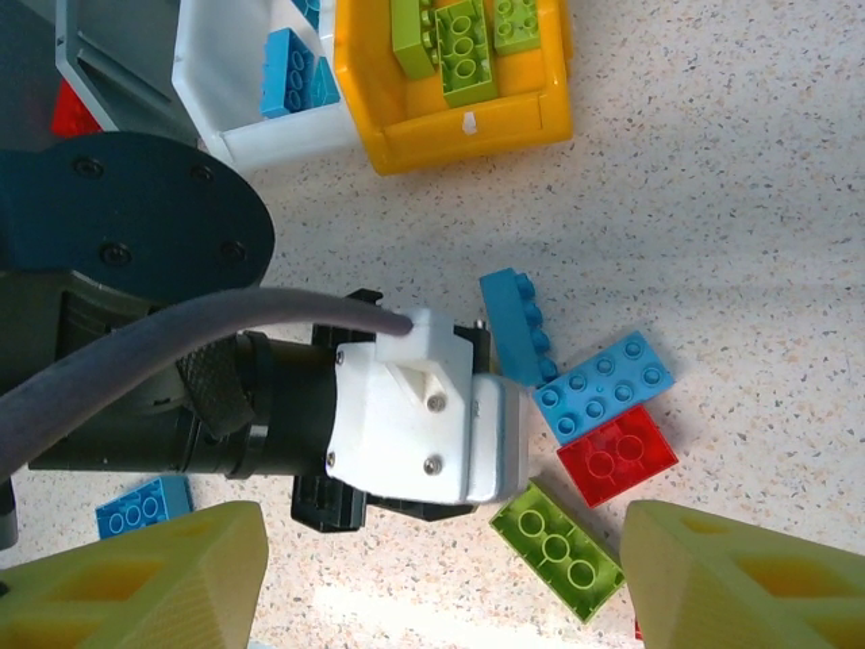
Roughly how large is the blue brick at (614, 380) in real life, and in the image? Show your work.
True span ≈ 6.2 cm
Endpoints: (547, 420), (656, 357)
Span in pixels = √((656 - 547)² + (420 - 357)²) = 126 px
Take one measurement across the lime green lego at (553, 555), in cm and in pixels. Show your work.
True span ≈ 3.1 cm
Endpoints: (536, 573), (580, 529)
Span in pixels = √((580 - 536)² + (573 - 529)²) = 62 px
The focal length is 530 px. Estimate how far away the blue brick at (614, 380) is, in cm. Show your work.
Distance from the camera = focal length × true span / span in pixels = 530 × 6.2 / 126 = 26.1 cm
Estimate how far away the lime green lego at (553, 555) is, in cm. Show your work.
Distance from the camera = focal length × true span / span in pixels = 530 × 3.1 / 62 = 26.5 cm
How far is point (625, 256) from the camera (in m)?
0.29
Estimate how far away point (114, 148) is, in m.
0.13
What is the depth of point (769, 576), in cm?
7.1
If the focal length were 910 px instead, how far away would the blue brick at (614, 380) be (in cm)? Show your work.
Distance from the camera = focal length × true span / span in pixels = 910 × 6.2 / 126 = 44.8 cm
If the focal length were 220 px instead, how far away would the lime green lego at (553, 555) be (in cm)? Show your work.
Distance from the camera = focal length × true span / span in pixels = 220 × 3.1 / 62 = 11.0 cm
